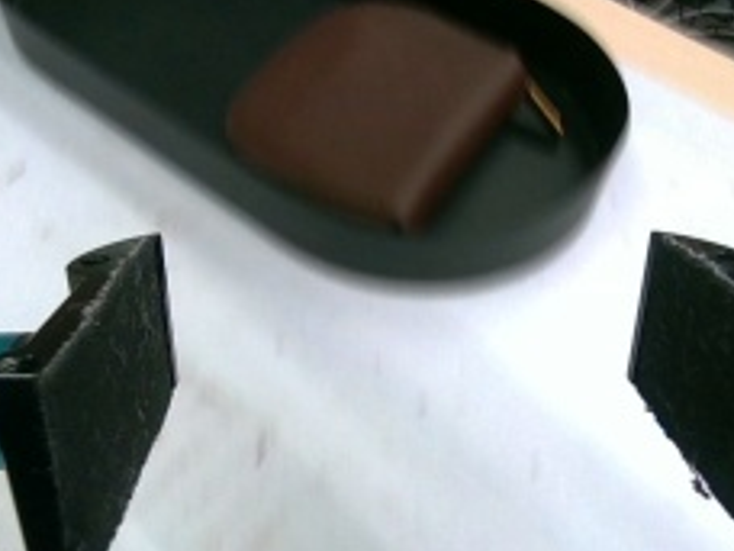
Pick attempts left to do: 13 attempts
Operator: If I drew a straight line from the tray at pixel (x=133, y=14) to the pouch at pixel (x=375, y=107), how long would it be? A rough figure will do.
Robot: 146 millimeters
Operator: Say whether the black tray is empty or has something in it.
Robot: The black tray has something in it.
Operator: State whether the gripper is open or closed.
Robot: The gripper is open, with a wide gap between its jaws.
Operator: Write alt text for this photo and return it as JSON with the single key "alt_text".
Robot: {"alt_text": "A brown, leather-like item lies in a black round-ended tray on a white surface, seen between two black gripper jaws."}
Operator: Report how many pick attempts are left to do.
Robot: 13 attempts
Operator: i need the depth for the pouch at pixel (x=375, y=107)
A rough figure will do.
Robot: 255 millimeters
